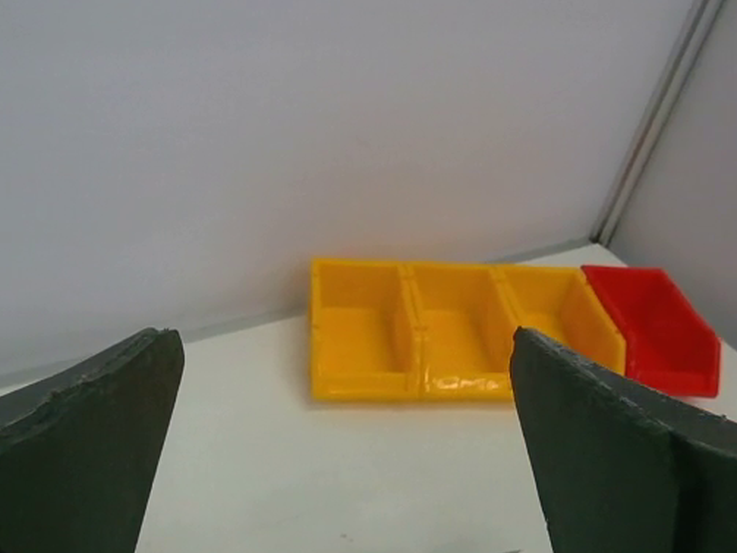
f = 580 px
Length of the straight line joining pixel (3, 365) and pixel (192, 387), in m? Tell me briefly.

The actual distance between pixel (3, 365) and pixel (192, 387) is close to 0.215 m.

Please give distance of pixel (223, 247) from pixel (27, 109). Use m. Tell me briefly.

distance from pixel (223, 247) to pixel (27, 109) is roughly 0.251 m

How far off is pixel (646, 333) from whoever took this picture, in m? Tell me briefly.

Pixel (646, 333) is at a depth of 0.807 m.

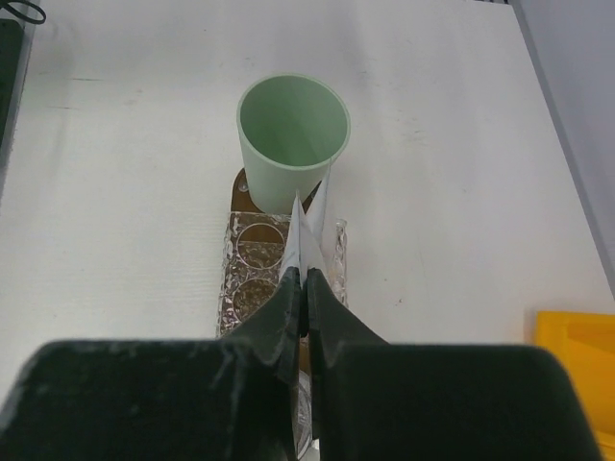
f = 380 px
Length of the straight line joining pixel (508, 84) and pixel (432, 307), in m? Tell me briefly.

The actual distance between pixel (508, 84) and pixel (432, 307) is close to 0.381 m.

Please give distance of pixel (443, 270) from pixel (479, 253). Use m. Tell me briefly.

distance from pixel (443, 270) to pixel (479, 253) is roughly 0.056 m

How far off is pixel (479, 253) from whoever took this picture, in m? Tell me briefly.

Pixel (479, 253) is at a depth of 0.454 m.

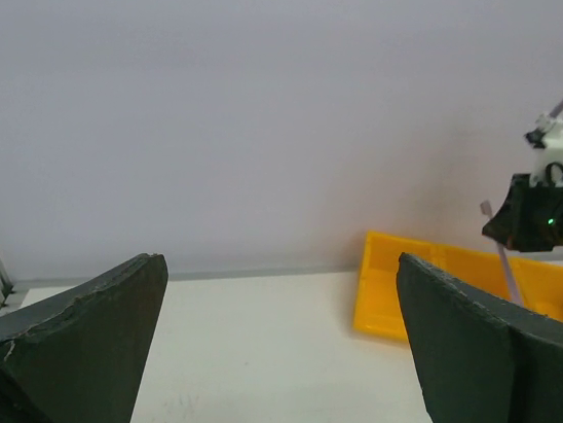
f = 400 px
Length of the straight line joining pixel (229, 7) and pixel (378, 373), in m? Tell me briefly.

The actual distance between pixel (229, 7) and pixel (378, 373) is close to 0.527 m.

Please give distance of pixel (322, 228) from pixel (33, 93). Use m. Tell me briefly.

distance from pixel (322, 228) to pixel (33, 93) is roughly 0.480 m

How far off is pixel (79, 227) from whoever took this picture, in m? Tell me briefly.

Pixel (79, 227) is at a depth of 0.646 m.

